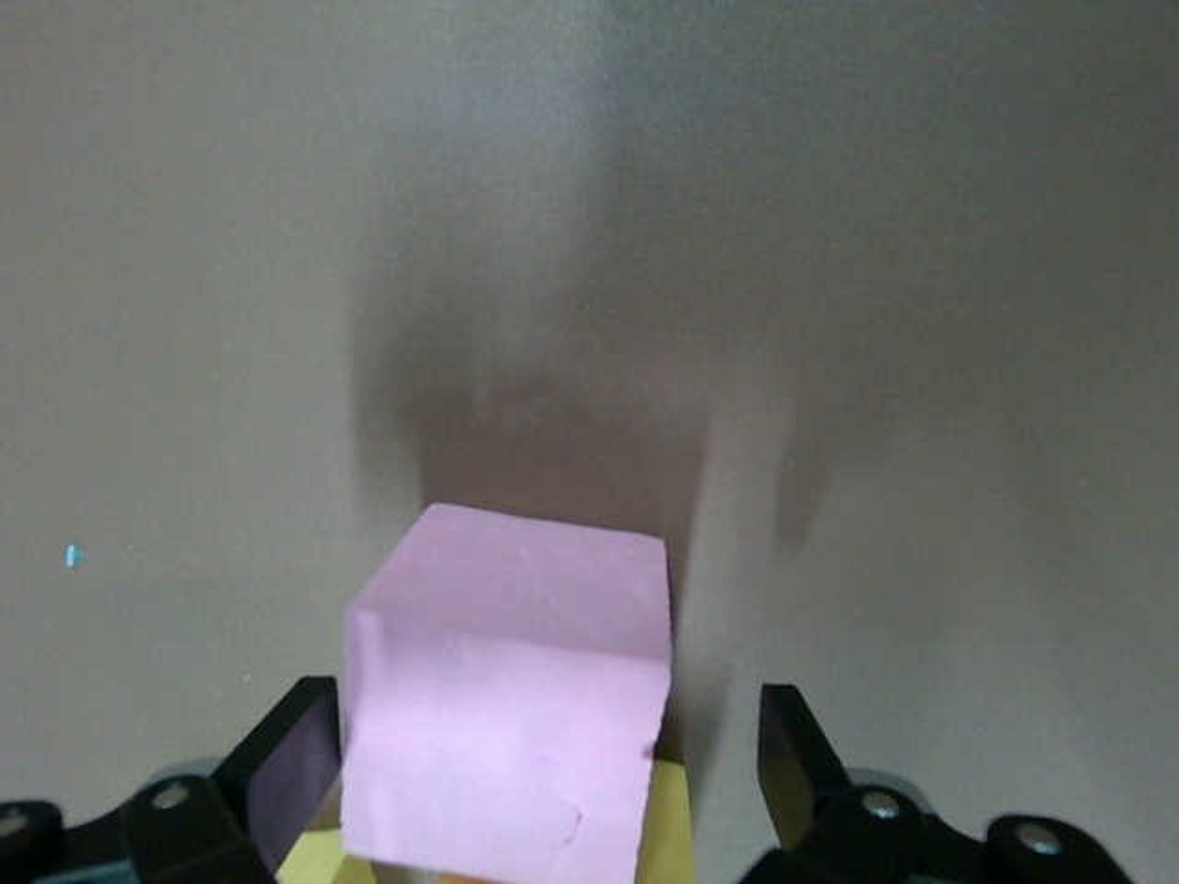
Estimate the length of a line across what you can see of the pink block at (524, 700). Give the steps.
True size ≈ 6.2 cm
Edges: (347, 673), (660, 722)
Size in pixels = √((660 - 347)² + (722 - 673)²) = 317 px
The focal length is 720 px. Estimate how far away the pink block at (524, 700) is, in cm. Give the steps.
Distance = focal length · true size / size in pixels = 720 · 6.2 / 317 = 14.1 cm
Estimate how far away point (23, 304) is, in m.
0.187
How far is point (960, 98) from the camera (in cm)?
15.8
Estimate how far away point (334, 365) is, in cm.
18.5
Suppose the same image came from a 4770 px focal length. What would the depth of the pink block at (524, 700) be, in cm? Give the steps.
Distance = focal length · true size / size in pixels = 4770 · 6.2 / 317 = 93.3 cm
